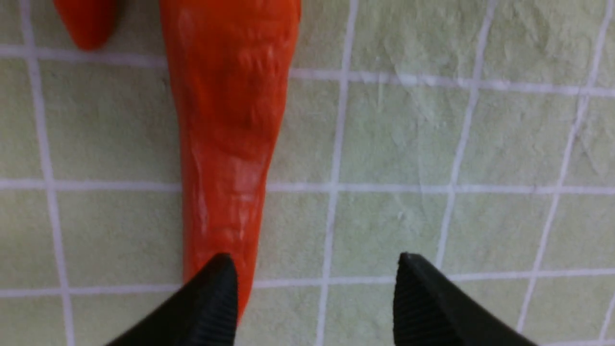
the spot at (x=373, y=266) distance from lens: 7 inches
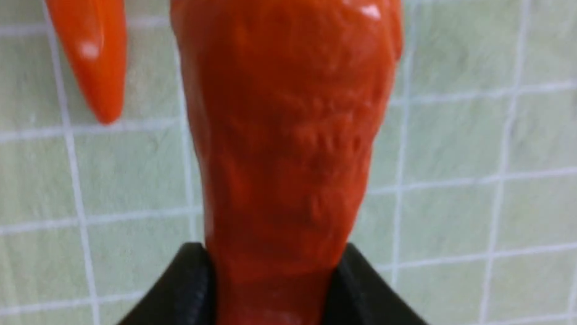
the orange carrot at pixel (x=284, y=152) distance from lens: 3 inches
